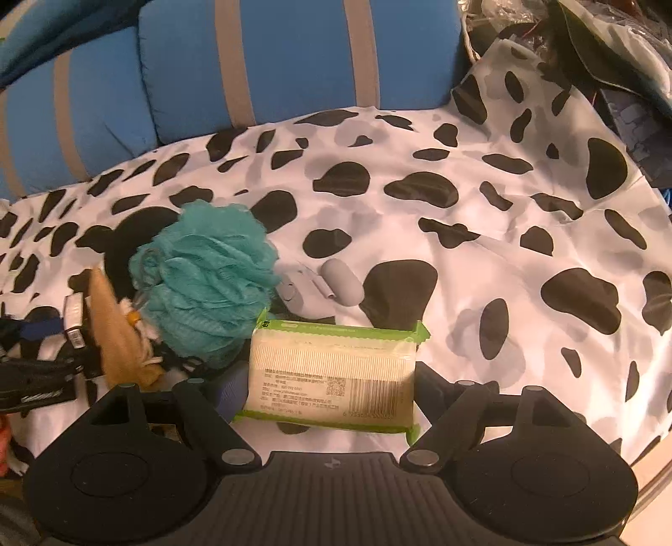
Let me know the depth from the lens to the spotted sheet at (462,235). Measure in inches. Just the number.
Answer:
11.4
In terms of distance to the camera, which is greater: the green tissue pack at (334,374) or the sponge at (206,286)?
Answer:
sponge
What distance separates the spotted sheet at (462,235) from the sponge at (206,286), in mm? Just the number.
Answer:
236
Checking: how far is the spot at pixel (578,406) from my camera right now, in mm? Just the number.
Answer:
202
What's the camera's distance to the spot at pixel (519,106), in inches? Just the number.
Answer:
14.6
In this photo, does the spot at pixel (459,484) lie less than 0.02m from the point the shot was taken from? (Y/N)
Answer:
N
